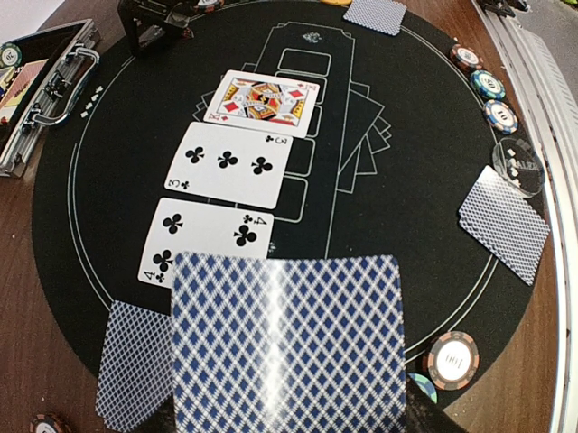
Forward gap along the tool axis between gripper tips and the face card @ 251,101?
about 193 mm

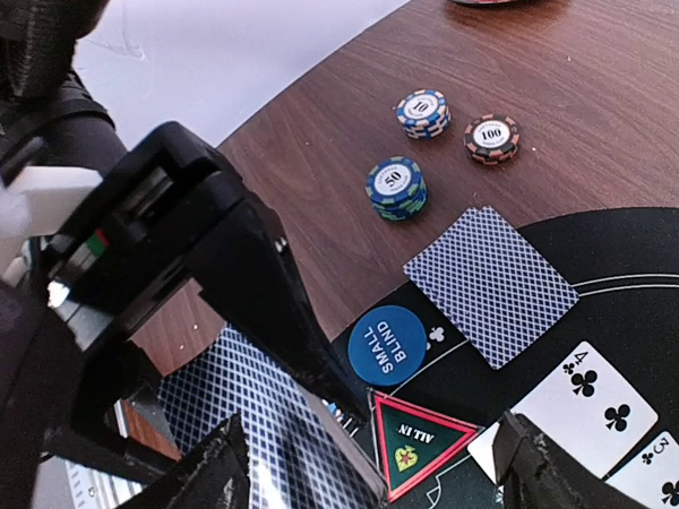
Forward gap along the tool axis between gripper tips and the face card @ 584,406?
about 50 mm

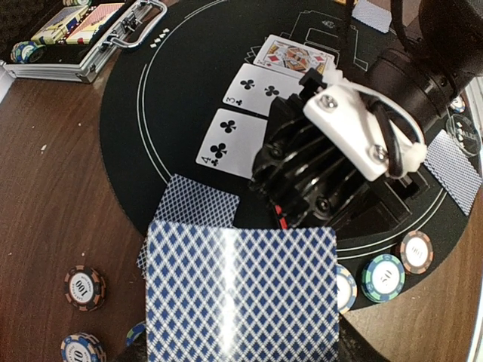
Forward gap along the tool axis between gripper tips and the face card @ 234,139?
about 164 mm

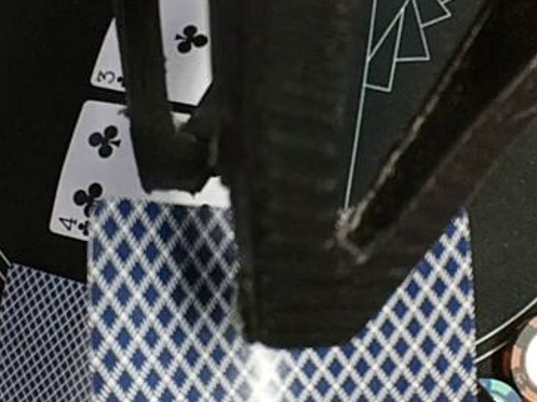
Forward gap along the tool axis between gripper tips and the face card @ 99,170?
about 115 mm

